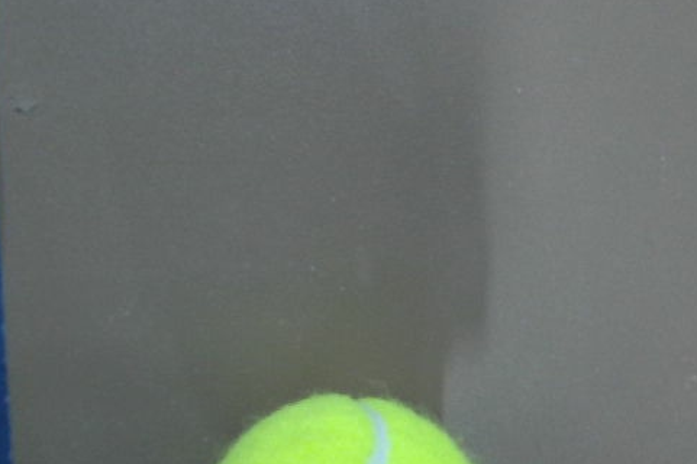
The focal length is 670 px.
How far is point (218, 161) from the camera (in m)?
0.17
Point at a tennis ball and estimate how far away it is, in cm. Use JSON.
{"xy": [332, 448], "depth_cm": 13.1}
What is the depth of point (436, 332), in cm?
17.6
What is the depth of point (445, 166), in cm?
17.2
